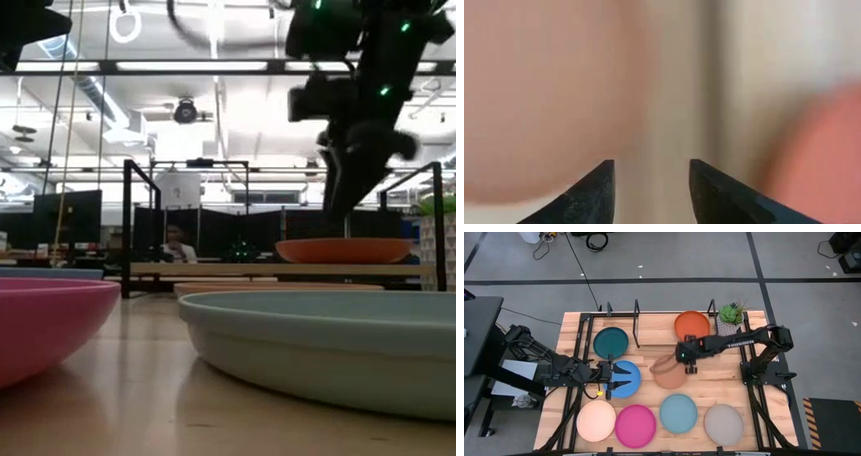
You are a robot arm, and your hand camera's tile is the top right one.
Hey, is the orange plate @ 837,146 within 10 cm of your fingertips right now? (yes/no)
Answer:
no
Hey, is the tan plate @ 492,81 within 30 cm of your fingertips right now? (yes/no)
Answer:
yes
